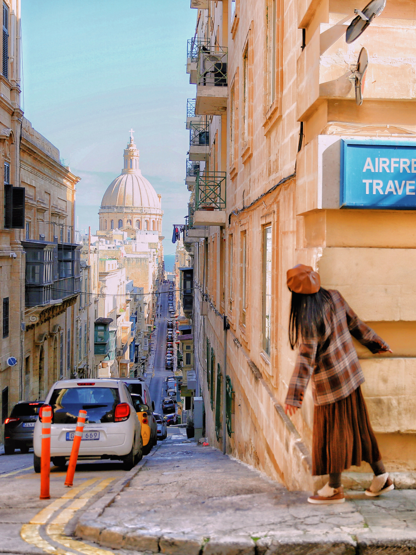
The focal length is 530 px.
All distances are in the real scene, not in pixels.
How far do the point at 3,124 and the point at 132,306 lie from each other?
51026mm

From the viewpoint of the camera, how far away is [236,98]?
11852 mm

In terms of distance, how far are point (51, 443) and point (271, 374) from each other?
3.17 m

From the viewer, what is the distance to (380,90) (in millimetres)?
4297

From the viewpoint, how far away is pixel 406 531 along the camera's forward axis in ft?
11.1

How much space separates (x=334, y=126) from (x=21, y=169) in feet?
68.7

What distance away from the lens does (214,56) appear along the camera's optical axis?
1391 cm

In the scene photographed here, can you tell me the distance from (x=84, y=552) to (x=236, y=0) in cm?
1094

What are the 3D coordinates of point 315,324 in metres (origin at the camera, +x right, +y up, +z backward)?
(0.78, -0.34, -3.87)

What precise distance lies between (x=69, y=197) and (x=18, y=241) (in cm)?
1409

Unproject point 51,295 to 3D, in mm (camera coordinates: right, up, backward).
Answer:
(-7086, -830, -24062)

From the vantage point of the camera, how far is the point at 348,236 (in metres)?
4.34

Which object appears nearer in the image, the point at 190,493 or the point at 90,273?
the point at 190,493

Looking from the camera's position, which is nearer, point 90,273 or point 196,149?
point 196,149

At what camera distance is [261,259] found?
7875mm

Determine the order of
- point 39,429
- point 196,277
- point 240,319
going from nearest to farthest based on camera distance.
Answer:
point 39,429 < point 240,319 < point 196,277

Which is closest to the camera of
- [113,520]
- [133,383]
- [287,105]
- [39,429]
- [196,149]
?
[113,520]

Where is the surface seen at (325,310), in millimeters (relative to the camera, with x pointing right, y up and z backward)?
(871, -247, -3947)

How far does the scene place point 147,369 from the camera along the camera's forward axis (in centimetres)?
7869

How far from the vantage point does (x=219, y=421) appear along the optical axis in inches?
559

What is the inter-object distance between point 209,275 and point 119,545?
646 inches

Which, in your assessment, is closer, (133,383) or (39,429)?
(39,429)

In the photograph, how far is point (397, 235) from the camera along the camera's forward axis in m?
4.39
